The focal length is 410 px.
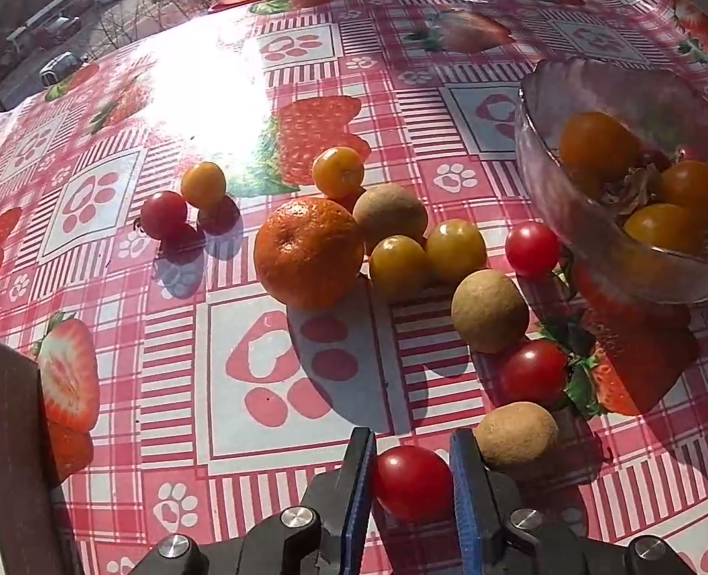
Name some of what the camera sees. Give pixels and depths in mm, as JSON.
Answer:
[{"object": "bowl", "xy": [585, 225], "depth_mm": 116}, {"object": "tablecloth", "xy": [290, 347], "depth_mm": 145}, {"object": "brown fruits", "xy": [518, 434], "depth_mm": 101}]

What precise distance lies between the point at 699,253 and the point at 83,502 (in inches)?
10.36

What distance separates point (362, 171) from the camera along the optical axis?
6.68 inches

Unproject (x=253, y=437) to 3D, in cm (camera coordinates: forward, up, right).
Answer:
(13.0, -4.9, -3.5)

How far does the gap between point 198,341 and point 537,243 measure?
13.2cm

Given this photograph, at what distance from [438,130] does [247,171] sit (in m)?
0.098

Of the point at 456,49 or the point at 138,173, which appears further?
the point at 456,49

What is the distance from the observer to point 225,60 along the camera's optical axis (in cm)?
26.9

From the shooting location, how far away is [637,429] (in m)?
0.112

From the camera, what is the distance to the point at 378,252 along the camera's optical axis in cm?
13.9

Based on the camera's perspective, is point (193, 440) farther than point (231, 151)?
No

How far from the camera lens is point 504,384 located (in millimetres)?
118

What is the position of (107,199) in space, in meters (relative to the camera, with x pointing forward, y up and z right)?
(0.205, 0.055, -0.145)

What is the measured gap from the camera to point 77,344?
6.24 inches

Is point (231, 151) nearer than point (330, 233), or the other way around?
point (330, 233)

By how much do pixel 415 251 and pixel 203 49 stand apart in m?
0.287

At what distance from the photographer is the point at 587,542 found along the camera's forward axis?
2.45 inches

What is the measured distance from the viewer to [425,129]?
0.648ft
